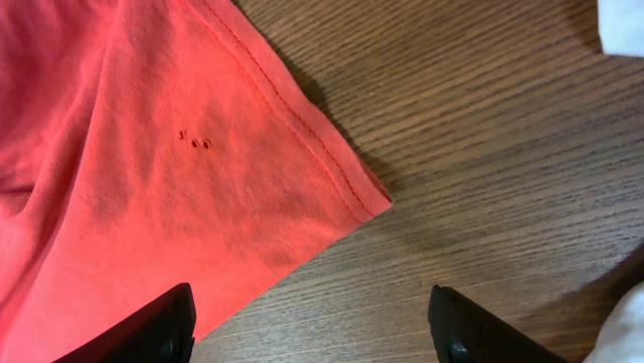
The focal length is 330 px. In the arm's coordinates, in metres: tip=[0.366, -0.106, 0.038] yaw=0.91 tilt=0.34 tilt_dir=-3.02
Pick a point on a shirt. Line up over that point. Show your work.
Shirt: at (151, 151)
Where the gripper would land: (346, 239)
Gap right in the picture ≈ -0.098 m
Gap up in the picture ≈ 0.035 m
Picture right, in the arm's axes = (cos(yaw), sin(yaw)) = (cos(0.91), sin(0.91)) = (0.614, 0.790)
Picture up, in the arm's axes = (-sin(yaw), cos(yaw)) = (-0.790, 0.614)
Move = gap right × picture right + gap up × picture up = -0.098 × (0.614, 0.790) + 0.035 × (-0.790, 0.614) = (-0.088, -0.056) m
Goal = tip + move = (0.366, -0.106) + (-0.088, -0.056) = (0.278, -0.162) m
Distance to move = √((-0.088)² + (-0.056)²) = 0.104 m
Lined up already (within 0.02 m)? 0.104 ≥ 0.02, so no
